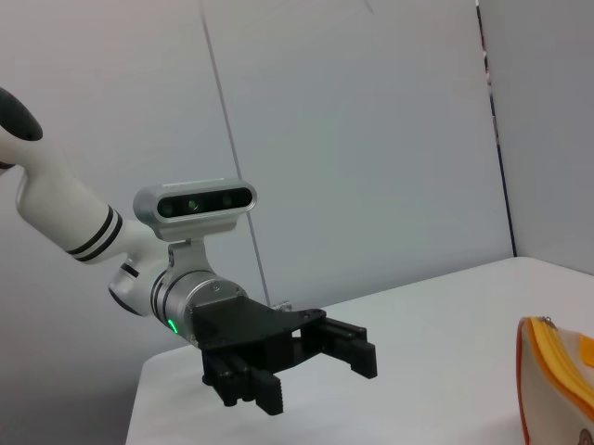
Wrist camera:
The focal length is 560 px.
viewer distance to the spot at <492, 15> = 867 millimetres
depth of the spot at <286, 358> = 394 millimetres
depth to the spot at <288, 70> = 849 millimetres
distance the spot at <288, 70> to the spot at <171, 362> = 466 millimetres
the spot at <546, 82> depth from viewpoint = 796 millimetres
